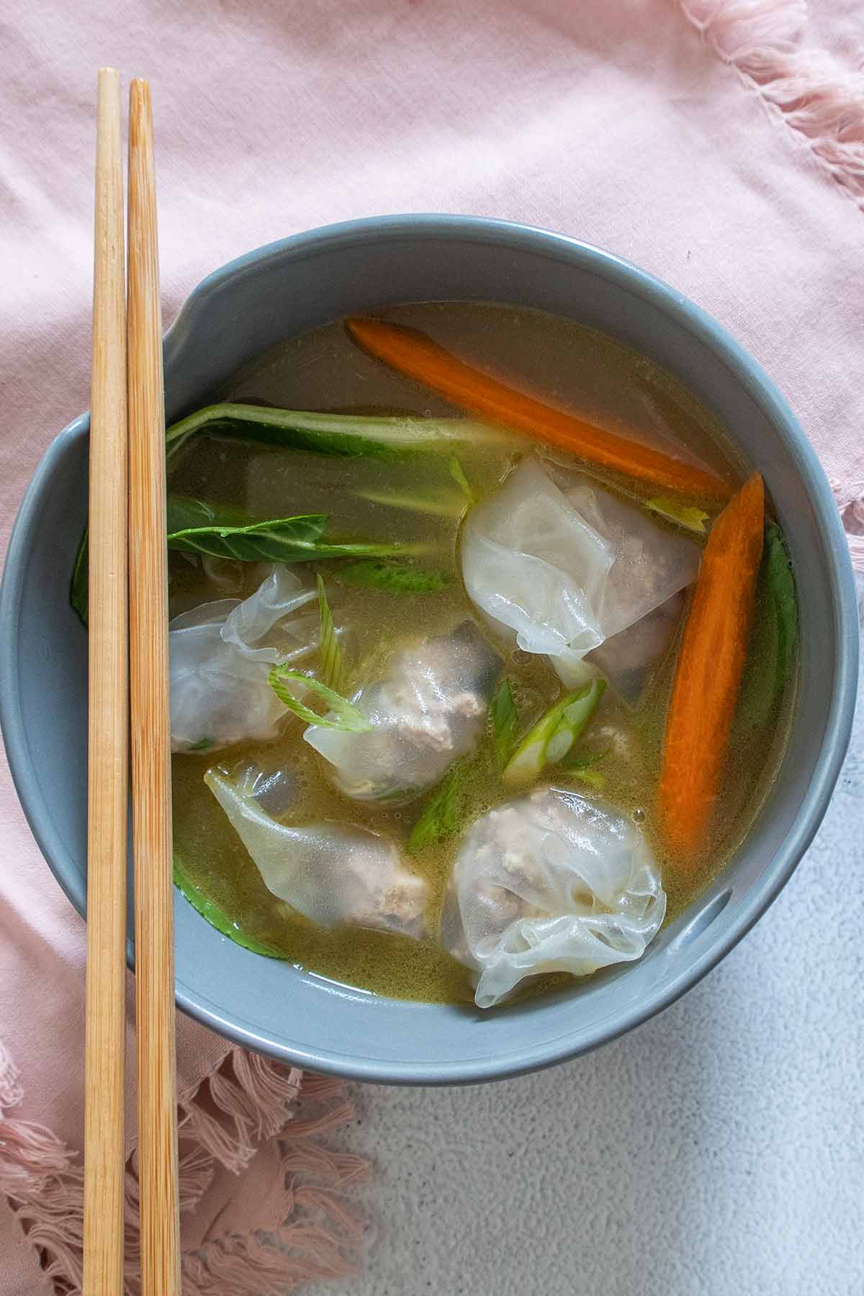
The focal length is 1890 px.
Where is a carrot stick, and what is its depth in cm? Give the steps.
Position in the image: (710, 672)
Edge pixels: (683, 862), (757, 473)
Apparent size = sqrt((757 - 683)^2 + (862 - 473)^2) = 396 px
True size ≈ 7.9 cm
Distance from the camera = focal length * true size / apparent size = 1890 * 7.9 / 396 = 37.7 cm
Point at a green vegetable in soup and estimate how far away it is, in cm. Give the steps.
Position in the image: (328, 429)
Edge pixels: (170, 427), (499, 437)
Apparent size = sqrt((499 - 170)^2 + (437 - 427)^2) = 329 px
True size ≈ 6.7 cm
Distance from the camera = focal length * true size / apparent size = 1890 * 6.7 / 329 = 38.5 cm
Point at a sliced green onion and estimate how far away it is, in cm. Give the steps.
Position in the image: (329, 644)
Edge pixels: (319, 573), (337, 693)
Apparent size = sqrt((337 - 319)^2 + (693 - 573)^2) = 121 px
True size ≈ 2.5 cm
Distance from the camera = focal length * true size / apparent size = 1890 * 2.5 / 121 = 39.0 cm
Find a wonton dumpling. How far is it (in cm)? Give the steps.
Position in the image: (569, 564)
Edge pixels: (463, 538), (677, 592)
Apparent size = sqrt((677 - 463)^2 + (592 - 538)^2) = 221 px
True size ≈ 4.5 cm
Distance from the camera = focal length * true size / apparent size = 1890 * 4.5 / 221 = 38.5 cm
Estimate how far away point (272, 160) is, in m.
0.40
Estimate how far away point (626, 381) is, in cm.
38.3
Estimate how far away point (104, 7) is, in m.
0.41
